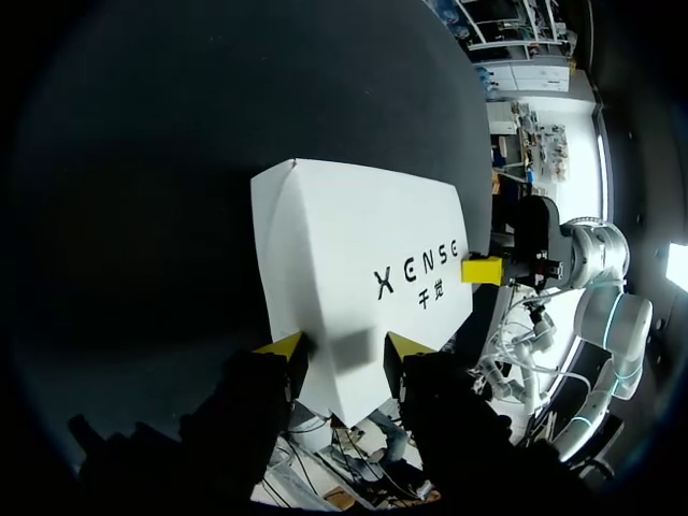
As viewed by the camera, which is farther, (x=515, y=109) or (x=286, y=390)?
(x=515, y=109)

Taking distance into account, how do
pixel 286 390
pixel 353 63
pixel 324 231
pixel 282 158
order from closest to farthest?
pixel 286 390 → pixel 324 231 → pixel 282 158 → pixel 353 63

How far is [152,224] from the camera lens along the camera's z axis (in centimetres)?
8.7

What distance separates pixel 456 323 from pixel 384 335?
4.71 inches

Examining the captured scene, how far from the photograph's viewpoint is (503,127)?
8.690 ft

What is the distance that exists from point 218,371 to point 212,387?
16 mm

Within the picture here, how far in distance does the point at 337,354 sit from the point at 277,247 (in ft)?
0.18

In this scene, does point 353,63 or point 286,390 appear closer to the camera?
point 286,390

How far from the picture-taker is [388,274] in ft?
0.39

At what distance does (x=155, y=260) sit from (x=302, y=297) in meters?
0.09

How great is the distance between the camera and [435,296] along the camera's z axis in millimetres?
162

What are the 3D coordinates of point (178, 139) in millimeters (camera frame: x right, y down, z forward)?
(-92, -62, 88)

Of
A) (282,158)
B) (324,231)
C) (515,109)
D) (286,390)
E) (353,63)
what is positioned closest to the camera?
(286,390)

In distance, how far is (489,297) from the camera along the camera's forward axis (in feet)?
3.28

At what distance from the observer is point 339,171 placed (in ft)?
0.34

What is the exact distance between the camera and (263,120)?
120mm

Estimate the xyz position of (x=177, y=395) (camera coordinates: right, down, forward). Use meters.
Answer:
(-0.115, 0.098, 0.100)

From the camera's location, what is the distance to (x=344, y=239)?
100 millimetres

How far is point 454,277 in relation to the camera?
7.36 inches

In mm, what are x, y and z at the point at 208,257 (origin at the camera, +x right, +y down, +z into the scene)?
(-79, 3, 113)

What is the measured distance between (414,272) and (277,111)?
13.9cm

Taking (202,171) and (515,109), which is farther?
(515,109)

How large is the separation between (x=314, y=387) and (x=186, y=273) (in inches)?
3.73
